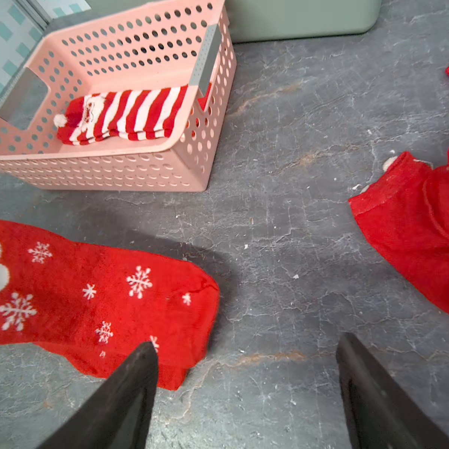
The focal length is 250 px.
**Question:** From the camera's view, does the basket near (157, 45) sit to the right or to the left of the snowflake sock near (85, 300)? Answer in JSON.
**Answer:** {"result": "right"}

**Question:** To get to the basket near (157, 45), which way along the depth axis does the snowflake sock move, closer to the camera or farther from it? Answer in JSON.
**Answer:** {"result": "farther"}

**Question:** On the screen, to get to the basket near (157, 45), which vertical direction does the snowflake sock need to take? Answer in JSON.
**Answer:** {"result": "up"}

